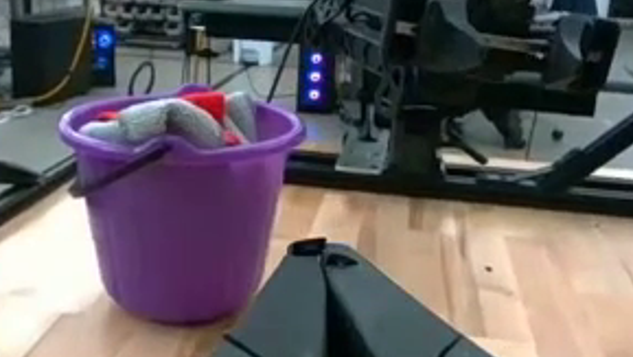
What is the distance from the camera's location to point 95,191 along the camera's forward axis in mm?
422

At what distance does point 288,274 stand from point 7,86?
446.4 cm

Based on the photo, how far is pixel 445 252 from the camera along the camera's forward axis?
0.622 metres

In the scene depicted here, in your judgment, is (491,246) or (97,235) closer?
(97,235)

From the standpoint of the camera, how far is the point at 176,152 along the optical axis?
401mm

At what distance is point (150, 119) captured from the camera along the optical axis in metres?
0.397

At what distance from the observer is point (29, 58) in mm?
4011

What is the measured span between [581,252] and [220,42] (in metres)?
0.978

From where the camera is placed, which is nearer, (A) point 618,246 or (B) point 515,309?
(B) point 515,309

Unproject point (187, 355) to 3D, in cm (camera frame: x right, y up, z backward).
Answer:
(-8.2, -11.0, -44.1)

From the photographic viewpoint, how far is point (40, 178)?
67.5 centimetres

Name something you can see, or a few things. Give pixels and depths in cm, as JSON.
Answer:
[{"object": "purple bucket", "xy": [178, 198], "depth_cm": 41.9}]

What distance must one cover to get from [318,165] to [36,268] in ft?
1.117

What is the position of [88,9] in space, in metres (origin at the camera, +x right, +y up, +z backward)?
(-1.507, 1.112, -4.519)

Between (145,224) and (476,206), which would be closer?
(145,224)

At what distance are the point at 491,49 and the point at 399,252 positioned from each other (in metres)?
0.185

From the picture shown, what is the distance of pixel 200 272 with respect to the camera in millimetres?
452

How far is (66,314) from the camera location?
47.7 cm
